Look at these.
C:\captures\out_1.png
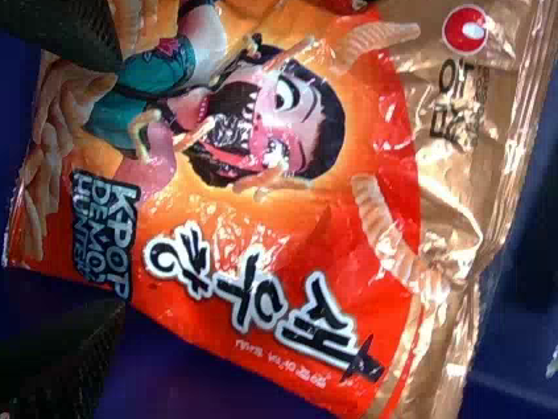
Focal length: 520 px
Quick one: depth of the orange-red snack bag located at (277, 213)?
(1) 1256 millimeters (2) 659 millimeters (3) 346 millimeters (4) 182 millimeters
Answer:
4
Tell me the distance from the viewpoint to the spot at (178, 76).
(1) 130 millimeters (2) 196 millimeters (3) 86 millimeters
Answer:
2
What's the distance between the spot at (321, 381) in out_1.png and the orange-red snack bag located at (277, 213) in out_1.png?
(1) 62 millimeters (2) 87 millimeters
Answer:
1
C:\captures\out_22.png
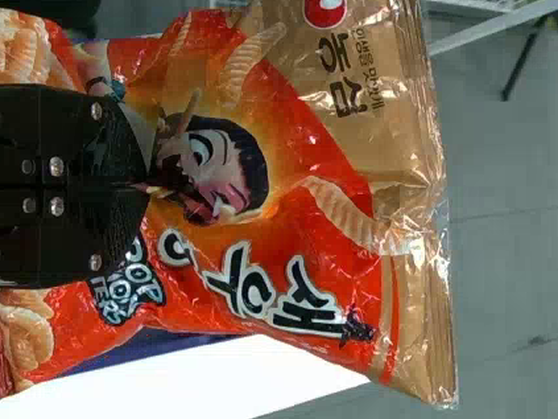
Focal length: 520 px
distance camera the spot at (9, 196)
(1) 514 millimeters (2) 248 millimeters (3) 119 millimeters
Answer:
3
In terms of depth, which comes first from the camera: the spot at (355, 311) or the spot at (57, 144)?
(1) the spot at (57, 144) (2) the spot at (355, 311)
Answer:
1
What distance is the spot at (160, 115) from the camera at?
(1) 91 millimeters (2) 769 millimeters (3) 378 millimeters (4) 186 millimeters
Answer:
4
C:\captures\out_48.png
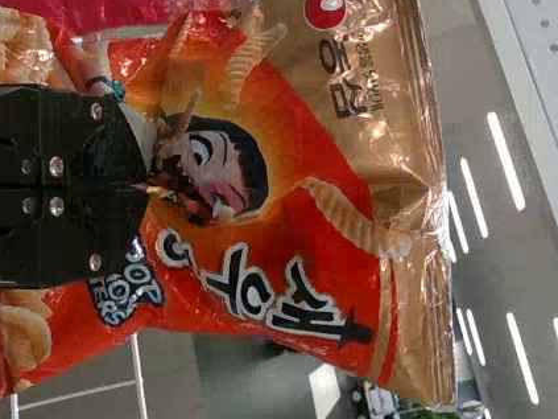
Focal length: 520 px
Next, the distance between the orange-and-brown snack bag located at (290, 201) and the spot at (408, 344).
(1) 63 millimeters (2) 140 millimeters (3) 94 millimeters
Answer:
1
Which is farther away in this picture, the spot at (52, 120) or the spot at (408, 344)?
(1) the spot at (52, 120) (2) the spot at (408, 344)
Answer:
2
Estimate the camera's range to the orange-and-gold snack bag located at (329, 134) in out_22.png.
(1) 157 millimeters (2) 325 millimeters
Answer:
1
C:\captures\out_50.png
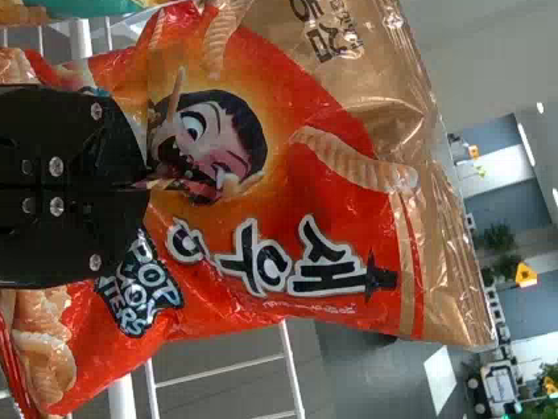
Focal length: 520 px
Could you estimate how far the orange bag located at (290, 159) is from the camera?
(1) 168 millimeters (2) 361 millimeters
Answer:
1
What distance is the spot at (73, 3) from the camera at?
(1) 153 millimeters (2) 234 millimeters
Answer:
2
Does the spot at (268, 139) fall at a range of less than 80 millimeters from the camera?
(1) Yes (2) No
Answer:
2
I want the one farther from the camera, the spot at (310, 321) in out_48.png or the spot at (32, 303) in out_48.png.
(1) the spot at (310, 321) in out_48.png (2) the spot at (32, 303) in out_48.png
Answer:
2
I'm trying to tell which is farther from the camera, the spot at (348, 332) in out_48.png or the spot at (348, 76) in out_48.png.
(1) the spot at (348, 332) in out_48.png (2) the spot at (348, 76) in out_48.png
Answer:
1
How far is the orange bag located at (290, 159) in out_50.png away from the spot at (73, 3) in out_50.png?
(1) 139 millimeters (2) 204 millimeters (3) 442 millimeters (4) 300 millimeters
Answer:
1
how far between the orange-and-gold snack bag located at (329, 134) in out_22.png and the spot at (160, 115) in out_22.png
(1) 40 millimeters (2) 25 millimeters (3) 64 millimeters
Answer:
3
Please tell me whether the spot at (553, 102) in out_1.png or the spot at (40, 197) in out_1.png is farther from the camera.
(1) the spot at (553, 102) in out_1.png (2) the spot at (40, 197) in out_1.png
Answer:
2
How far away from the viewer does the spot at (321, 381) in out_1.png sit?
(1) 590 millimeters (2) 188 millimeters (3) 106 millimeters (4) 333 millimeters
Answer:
2
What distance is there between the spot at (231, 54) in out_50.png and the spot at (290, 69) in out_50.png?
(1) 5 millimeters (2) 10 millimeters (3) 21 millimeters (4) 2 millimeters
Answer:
3
